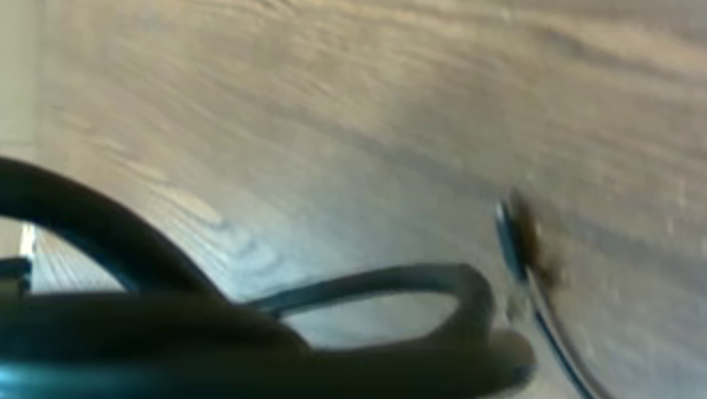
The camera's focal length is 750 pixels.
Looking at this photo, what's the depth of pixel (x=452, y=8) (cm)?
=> It's roughly 34.2 centimeters from the lens.
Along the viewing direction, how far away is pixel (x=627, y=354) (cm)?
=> Its depth is about 28.9 centimeters.
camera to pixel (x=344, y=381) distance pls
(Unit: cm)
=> About 8.6 centimeters from the camera.
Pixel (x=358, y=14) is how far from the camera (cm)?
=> 39.1 centimeters.
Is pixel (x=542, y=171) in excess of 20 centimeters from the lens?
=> Yes.
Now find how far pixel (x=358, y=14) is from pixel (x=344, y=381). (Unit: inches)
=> Best guess: 12.9 inches.
